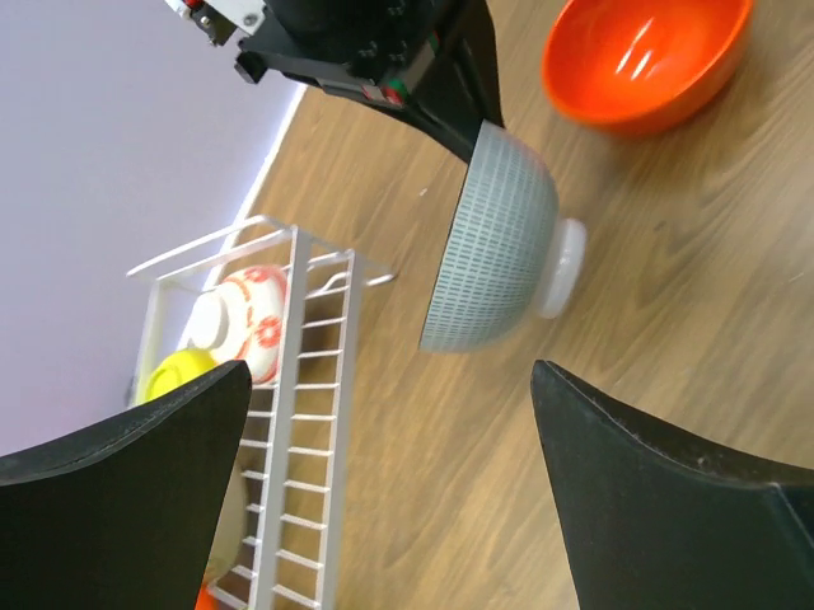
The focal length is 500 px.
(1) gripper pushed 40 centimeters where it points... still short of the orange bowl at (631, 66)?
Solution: no
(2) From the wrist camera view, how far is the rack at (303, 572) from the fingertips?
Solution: 36.5 centimeters
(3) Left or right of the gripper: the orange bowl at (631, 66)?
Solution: right
